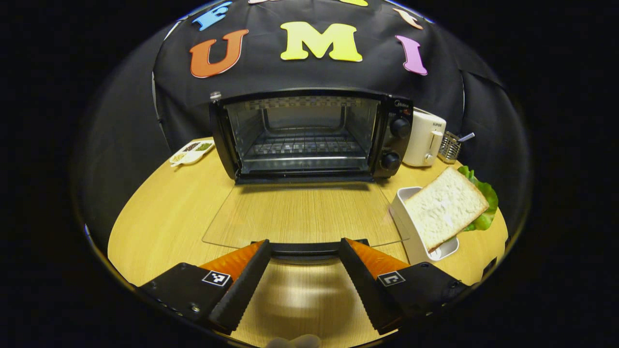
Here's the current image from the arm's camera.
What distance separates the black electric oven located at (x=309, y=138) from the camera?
around 39.3 centimeters
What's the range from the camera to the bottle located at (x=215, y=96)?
around 28.0 centimeters
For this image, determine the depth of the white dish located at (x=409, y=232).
around 15.9 centimeters
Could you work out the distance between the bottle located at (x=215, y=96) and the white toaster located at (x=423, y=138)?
around 50.5 centimeters
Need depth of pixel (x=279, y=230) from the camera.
around 20.8 centimeters
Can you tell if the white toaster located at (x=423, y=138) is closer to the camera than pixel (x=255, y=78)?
yes
